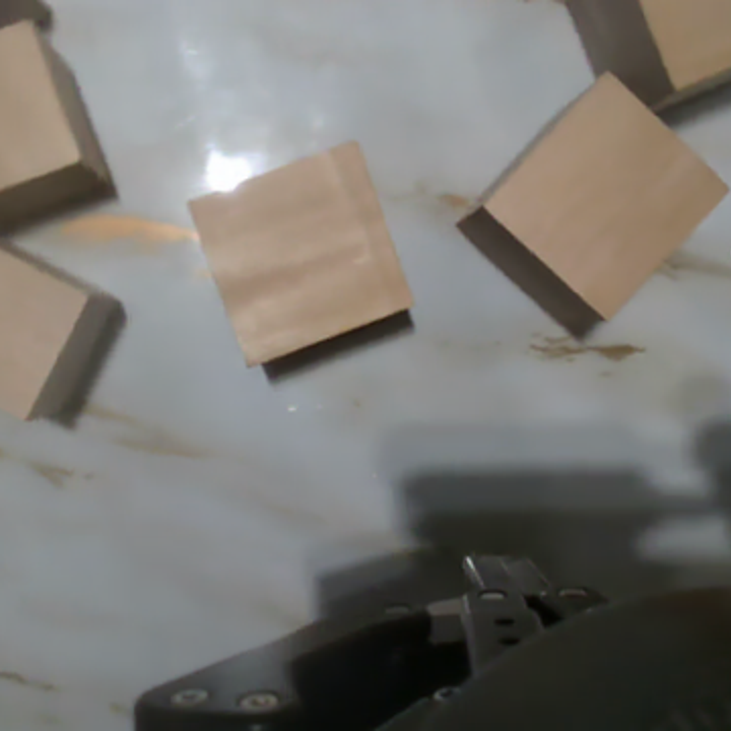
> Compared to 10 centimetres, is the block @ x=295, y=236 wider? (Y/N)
N
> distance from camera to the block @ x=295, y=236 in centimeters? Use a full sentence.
From the viewpoint of this photo, the block @ x=295, y=236 is 30.5 centimetres away.
